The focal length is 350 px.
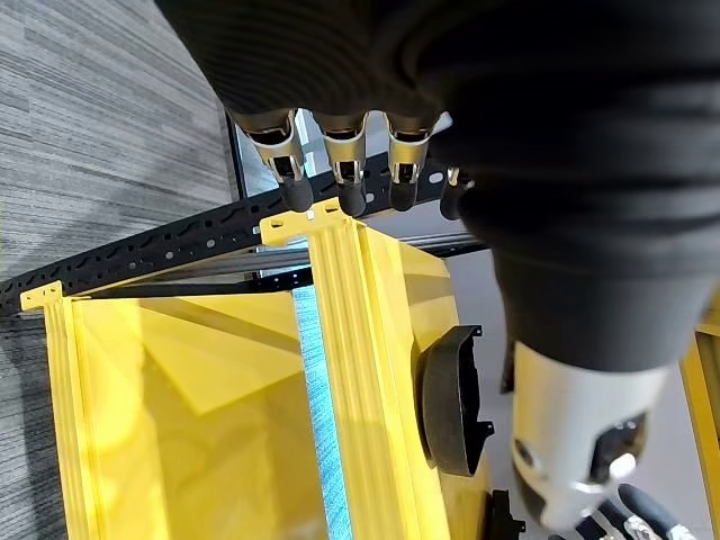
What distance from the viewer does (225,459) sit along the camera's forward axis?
1.928ft

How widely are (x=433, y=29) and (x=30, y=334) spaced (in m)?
0.72

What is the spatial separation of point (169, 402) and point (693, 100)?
604mm

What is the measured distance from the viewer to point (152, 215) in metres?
0.75

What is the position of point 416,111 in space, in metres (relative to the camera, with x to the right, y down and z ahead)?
(0.013, -0.047, 0.093)

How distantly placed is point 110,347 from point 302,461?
0.47 m

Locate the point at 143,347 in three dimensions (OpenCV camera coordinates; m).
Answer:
(-0.310, 0.078, 0.492)

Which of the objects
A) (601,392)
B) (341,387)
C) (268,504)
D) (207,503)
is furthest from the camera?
(268,504)

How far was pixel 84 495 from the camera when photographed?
407 millimetres

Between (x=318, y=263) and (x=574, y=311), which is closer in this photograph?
(x=574, y=311)

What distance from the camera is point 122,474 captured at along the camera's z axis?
1.457 ft

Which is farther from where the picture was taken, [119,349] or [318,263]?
[119,349]

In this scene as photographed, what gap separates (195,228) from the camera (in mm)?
346

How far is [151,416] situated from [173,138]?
0.63 m

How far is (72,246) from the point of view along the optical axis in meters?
0.61

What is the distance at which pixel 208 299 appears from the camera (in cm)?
60.4

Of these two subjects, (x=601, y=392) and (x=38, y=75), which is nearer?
(x=601, y=392)

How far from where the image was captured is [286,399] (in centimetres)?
75.0

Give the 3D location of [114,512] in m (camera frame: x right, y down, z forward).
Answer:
(-0.308, 0.270, 0.429)

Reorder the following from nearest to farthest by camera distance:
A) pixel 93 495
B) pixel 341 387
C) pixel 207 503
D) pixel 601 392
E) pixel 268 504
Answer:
1. pixel 601 392
2. pixel 341 387
3. pixel 93 495
4. pixel 207 503
5. pixel 268 504

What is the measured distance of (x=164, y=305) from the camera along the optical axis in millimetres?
529

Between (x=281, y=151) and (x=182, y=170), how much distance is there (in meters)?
0.84

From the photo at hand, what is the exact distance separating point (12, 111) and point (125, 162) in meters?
0.18
